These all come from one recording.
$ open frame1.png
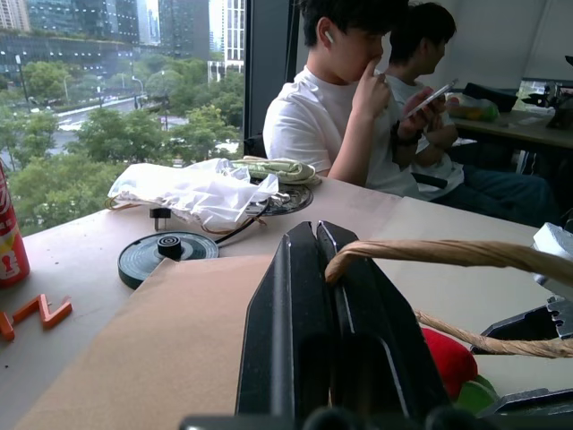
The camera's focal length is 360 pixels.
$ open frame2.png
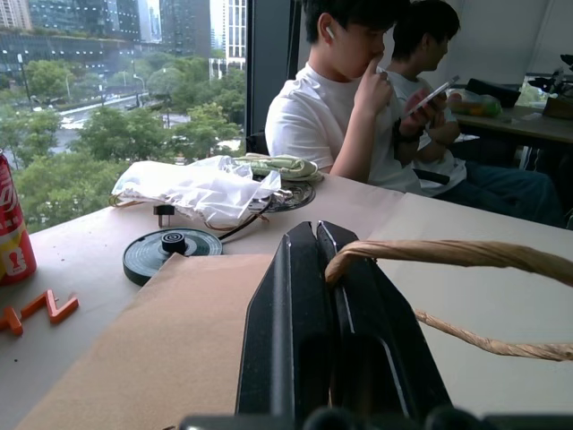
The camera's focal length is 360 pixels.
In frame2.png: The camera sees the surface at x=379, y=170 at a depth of 0.924m.
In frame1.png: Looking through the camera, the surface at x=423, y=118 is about 0.874m away.
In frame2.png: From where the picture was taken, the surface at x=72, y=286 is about 0.372m away.
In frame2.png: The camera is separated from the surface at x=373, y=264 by 0.070m.
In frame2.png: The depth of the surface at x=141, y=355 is 0.271m.
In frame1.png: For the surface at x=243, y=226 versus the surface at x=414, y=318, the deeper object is the surface at x=243, y=226.
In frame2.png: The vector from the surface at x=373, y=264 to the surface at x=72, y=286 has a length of 0.395m.
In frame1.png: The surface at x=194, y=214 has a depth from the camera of 0.474m.
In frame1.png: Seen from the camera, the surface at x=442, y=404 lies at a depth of 0.056m.
